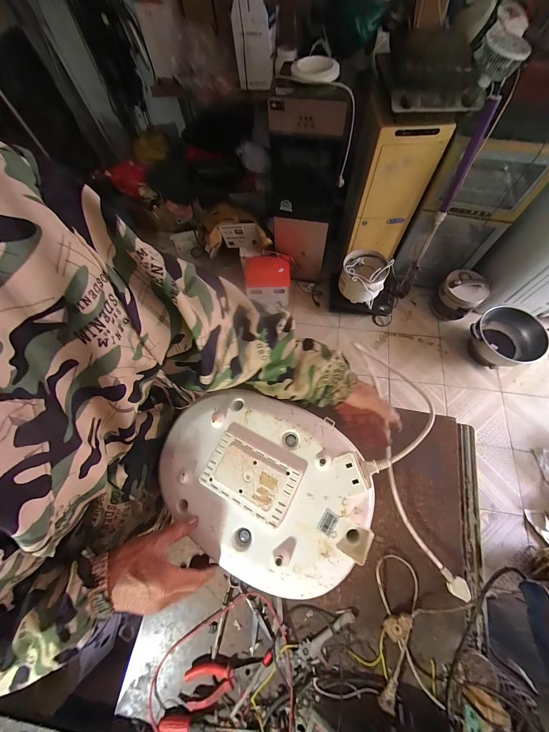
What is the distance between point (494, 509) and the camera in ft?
3.82

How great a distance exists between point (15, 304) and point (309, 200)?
147.8 cm

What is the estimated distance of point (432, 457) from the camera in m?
0.56

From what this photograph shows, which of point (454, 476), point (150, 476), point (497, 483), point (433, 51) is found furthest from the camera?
point (497, 483)

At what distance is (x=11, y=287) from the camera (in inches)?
7.31

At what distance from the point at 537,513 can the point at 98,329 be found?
68.75 inches

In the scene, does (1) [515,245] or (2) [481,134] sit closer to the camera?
(2) [481,134]

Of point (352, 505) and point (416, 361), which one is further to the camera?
point (416, 361)

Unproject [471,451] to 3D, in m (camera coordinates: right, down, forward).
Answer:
(0.435, 0.189, 0.577)

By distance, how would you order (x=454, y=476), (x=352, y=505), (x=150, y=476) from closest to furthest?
(x=352, y=505), (x=150, y=476), (x=454, y=476)

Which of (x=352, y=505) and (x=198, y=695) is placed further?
(x=198, y=695)

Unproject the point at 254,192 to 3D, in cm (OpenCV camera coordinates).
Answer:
(-10.8, -92.9, 139.9)

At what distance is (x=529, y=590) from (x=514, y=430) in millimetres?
1217

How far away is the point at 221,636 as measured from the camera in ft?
1.58

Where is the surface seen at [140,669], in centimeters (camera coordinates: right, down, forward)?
(-24.3, 55.0, 47.4)

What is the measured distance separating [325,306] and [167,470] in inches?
51.38

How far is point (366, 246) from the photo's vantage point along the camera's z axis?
4.359ft

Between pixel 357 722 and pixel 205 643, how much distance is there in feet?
0.90

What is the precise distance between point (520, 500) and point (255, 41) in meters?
2.02

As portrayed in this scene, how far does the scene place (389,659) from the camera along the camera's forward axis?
1.471 ft

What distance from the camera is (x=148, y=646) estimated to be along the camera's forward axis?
0.48m

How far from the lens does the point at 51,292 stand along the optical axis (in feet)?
0.67

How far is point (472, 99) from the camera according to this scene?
78.3 cm
